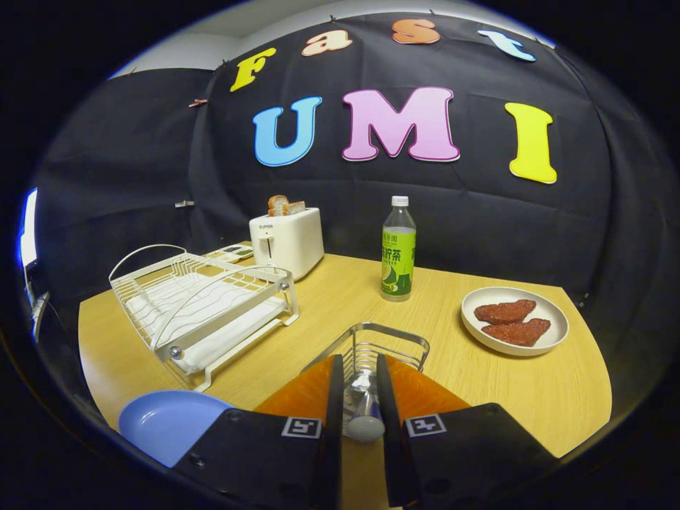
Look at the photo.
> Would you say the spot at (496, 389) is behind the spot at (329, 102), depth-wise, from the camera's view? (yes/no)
No
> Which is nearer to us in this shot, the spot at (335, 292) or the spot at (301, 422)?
spot at (301, 422)
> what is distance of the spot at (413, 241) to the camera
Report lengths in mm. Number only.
384
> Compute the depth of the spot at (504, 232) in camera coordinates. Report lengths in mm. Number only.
527
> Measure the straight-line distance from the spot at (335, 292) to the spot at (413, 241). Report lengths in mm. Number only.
201
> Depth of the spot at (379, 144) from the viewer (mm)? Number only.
600
